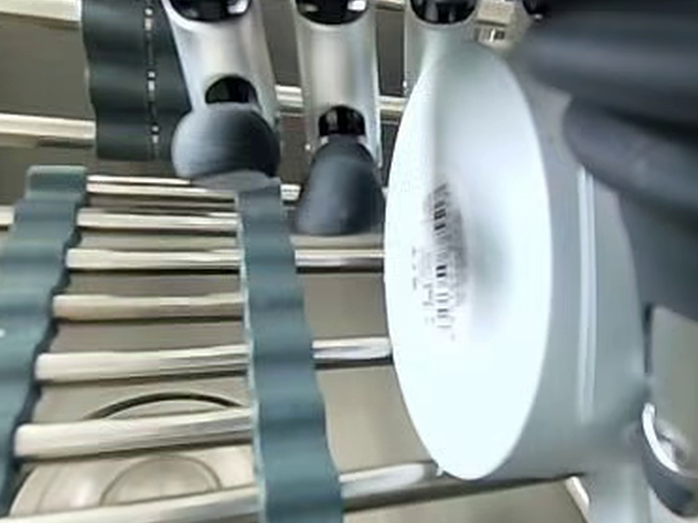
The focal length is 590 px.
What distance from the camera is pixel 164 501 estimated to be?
0.096 metres

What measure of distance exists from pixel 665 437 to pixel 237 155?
86 mm

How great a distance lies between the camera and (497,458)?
91 millimetres

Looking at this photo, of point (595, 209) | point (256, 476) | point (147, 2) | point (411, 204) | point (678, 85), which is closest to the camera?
point (678, 85)

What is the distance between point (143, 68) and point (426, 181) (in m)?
0.090

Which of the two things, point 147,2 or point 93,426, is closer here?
point 93,426

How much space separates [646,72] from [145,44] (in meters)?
0.140

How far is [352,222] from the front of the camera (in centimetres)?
12.5

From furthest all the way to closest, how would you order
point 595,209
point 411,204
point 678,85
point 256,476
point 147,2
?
point 147,2, point 411,204, point 256,476, point 595,209, point 678,85

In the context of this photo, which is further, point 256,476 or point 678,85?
point 256,476

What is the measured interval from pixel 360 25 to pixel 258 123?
39mm

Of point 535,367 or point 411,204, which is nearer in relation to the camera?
point 535,367

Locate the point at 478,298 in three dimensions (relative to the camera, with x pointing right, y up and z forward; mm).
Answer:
(22, -6, 97)

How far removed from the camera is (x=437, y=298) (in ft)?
0.371

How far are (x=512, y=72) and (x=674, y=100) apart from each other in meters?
0.036

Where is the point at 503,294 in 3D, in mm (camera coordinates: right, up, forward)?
(24, -5, 89)

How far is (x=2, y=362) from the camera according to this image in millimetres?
115

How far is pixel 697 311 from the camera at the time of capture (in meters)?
0.061

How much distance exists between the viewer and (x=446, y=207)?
106mm

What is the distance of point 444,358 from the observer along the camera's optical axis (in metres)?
0.110

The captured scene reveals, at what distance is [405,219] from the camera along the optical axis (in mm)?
126

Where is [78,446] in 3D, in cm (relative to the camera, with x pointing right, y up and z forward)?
(-4.2, -3.0, 10.2)

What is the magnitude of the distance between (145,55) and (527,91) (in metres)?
0.115
